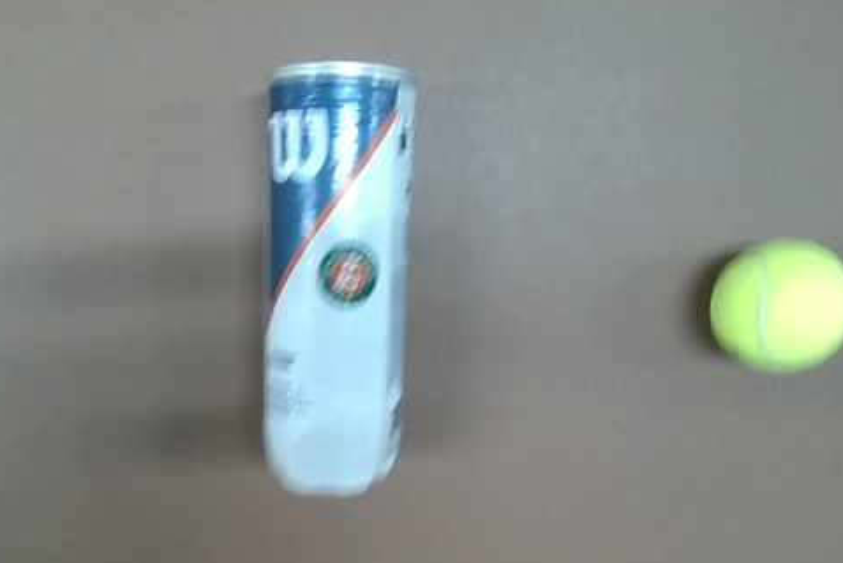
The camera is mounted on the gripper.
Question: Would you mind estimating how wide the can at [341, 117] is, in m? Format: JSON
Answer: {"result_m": 0.068}

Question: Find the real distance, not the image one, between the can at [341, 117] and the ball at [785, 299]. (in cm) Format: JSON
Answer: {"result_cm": 23.8}

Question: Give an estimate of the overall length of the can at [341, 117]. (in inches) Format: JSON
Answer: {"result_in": 8.2}

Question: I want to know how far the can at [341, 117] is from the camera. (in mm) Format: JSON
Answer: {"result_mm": 304}

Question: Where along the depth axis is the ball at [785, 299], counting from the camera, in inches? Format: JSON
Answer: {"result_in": 13.3}

